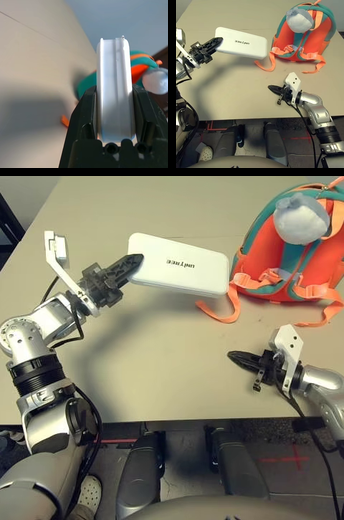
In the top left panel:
Guess the length of the case at <115, 98>. (in millimeters) about 86 millimeters
For a two-finger grasp, how wide is the case at <115, 98>? (in millimeters) about 28 millimeters
Let me know the depth of the case at <115, 98>. (in millimeters) about 109 millimeters
